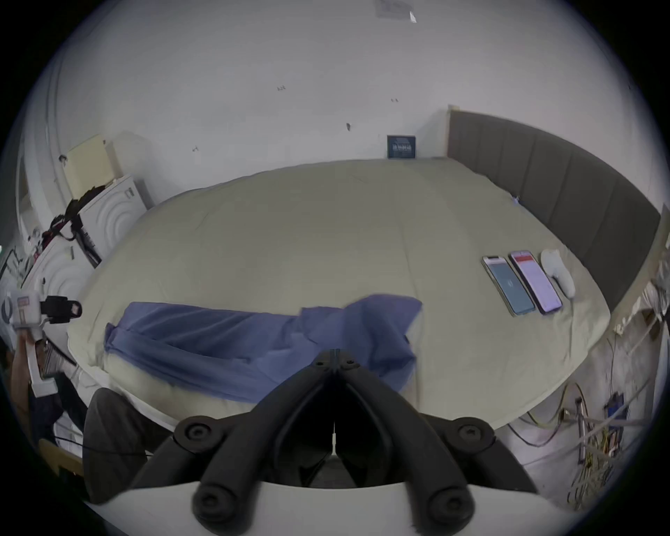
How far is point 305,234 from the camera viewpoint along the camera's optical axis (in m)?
0.458

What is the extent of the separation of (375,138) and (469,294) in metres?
1.054

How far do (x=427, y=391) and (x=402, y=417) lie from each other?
0.675ft

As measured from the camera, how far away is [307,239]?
0.443 m

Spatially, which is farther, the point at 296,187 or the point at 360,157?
the point at 360,157

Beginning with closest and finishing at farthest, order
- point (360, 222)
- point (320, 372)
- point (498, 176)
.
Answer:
point (320, 372) → point (360, 222) → point (498, 176)

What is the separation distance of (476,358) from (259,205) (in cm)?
70.3

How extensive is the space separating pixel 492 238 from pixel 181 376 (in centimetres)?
67.7

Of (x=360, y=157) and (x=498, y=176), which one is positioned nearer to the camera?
(x=498, y=176)

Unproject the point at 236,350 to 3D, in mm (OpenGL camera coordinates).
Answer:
(-129, -108, -226)

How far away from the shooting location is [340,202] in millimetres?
566

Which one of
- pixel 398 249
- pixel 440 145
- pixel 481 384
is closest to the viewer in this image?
pixel 481 384

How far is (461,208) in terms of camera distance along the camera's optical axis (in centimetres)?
48.7

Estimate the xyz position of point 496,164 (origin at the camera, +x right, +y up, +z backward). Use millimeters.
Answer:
(648, 417, -546)

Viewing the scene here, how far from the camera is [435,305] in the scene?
291 mm

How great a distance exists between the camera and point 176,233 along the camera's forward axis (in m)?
0.577

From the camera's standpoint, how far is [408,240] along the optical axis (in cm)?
41.1

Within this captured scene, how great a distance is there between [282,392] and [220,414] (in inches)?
9.26

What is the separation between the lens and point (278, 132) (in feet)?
3.079

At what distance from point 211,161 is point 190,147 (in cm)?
20.5

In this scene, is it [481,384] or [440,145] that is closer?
[481,384]

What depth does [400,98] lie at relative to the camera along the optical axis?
0.801m

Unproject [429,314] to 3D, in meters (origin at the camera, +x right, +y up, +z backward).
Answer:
(0.147, -0.072, -0.281)
